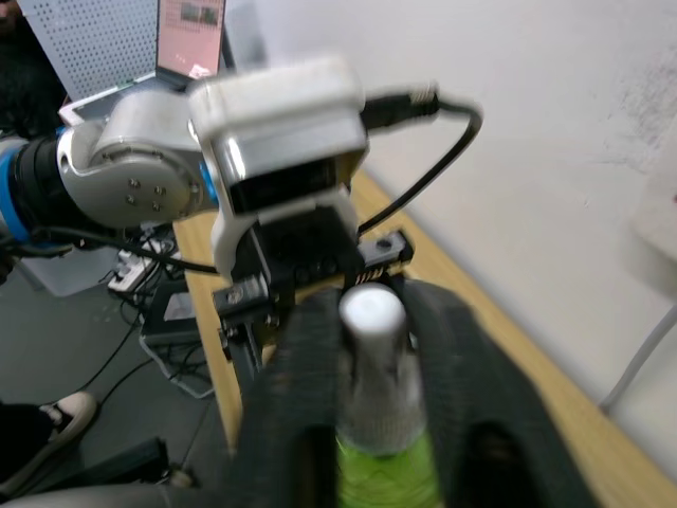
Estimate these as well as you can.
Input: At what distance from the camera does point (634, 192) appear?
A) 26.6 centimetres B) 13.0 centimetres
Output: A
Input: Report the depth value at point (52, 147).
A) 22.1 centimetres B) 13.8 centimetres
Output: A
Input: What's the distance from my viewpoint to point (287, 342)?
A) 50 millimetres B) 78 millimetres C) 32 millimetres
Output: B
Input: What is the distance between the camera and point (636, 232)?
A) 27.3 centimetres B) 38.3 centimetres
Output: A
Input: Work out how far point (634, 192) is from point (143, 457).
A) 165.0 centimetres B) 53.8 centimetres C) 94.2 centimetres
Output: C
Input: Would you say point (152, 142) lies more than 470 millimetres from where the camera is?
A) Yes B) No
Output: B
